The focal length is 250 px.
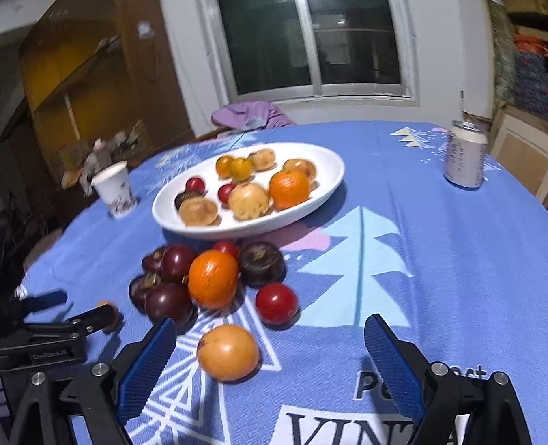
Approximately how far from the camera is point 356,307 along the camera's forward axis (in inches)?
6.68

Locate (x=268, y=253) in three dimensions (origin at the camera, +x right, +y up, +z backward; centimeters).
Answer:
(-0.5, -2.6, -21.0)

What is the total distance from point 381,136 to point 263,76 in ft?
3.92

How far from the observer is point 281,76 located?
4.495ft

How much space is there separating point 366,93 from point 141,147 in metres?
1.36

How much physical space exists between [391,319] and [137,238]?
0.32 m

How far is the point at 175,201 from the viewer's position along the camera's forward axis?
1.034 ft

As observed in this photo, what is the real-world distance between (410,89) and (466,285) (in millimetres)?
1458

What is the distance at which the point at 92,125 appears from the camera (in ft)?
4.74

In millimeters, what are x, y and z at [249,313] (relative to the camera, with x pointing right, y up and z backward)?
(-19, -70, -184)

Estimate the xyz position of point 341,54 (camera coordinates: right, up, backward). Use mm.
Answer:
(391, 1003, -1192)

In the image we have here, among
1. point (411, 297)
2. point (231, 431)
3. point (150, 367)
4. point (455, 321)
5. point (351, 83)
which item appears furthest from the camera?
point (351, 83)

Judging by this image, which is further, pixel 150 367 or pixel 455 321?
pixel 455 321

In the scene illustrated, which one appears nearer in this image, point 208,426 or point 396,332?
point 208,426

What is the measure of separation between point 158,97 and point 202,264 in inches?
53.12

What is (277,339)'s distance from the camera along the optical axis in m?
0.16

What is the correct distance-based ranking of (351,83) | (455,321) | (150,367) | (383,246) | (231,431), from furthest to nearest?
(351,83), (383,246), (455,321), (231,431), (150,367)

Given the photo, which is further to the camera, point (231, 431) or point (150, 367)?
point (231, 431)

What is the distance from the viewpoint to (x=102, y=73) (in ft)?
3.85

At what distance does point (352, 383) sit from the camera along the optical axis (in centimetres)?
12.2

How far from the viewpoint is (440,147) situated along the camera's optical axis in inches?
16.10

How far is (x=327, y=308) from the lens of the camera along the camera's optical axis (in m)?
0.17

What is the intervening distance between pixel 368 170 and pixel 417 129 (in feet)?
0.97
